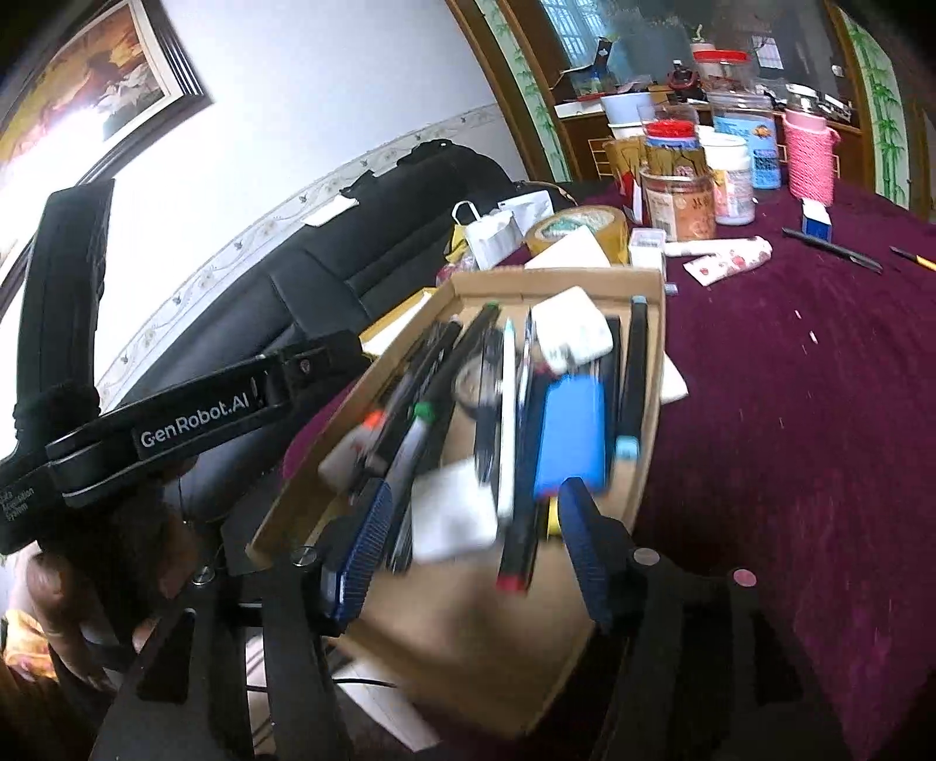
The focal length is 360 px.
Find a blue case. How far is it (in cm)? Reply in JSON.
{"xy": [574, 434], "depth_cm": 17.4}
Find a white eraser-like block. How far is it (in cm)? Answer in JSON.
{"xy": [454, 510], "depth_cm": 17.5}
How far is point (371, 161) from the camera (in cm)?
119.3
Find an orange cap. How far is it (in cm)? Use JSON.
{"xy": [374, 418], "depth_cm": 26.1}
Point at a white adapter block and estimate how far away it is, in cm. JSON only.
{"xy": [574, 328], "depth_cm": 22.1}
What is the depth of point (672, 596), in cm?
6.0
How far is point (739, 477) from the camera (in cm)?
15.3
